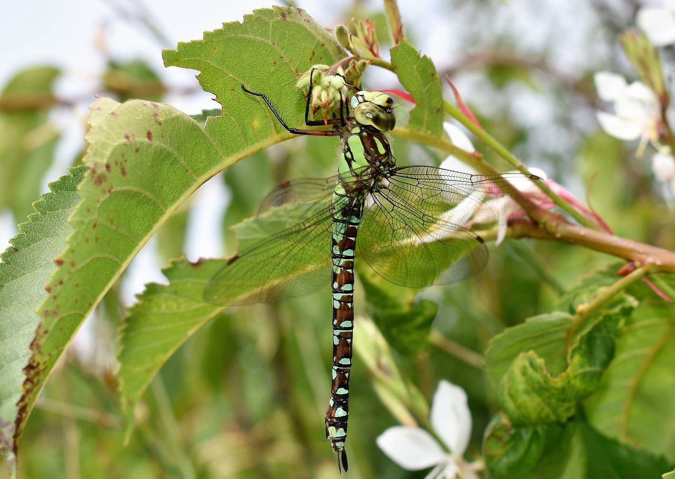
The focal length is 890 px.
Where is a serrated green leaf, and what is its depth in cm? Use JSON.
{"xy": [159, 169], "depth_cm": 15.7}
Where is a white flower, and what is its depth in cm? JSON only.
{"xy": [628, 108], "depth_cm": 21.2}
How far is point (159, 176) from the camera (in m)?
0.16
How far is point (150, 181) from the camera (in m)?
0.16
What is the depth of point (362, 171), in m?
0.20
